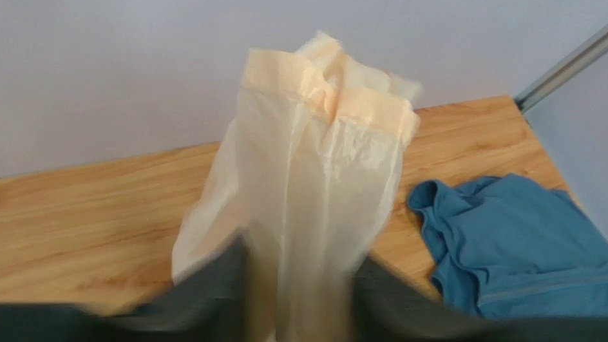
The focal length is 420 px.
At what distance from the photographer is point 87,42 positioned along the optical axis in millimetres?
310

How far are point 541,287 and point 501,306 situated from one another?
72mm

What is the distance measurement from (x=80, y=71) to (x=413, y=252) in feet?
1.419

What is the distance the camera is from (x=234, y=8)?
0.338 metres

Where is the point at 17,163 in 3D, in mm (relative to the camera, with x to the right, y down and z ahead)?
(-280, -8, 401)

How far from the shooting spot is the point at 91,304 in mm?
386

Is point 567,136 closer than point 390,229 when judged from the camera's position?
No

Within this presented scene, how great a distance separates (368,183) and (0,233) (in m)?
0.412

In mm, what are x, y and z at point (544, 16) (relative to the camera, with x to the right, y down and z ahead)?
(326, -210, 573)

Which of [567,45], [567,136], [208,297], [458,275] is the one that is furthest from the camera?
[567,136]

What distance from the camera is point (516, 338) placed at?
0.032 metres

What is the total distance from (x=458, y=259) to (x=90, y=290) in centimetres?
43.8

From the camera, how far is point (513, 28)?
0.566m

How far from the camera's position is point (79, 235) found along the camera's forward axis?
41.0 centimetres

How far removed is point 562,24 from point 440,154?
256 millimetres

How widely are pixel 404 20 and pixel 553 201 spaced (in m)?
0.400

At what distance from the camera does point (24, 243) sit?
388 mm

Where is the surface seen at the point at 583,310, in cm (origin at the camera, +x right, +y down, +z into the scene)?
(37.7, 18.9, 56.2)

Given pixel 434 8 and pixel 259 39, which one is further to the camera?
pixel 434 8

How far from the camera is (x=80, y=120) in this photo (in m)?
0.383

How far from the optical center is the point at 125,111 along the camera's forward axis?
398mm

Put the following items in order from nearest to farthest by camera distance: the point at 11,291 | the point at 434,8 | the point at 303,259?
the point at 303,259 → the point at 11,291 → the point at 434,8

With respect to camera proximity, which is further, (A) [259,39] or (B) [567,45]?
(B) [567,45]
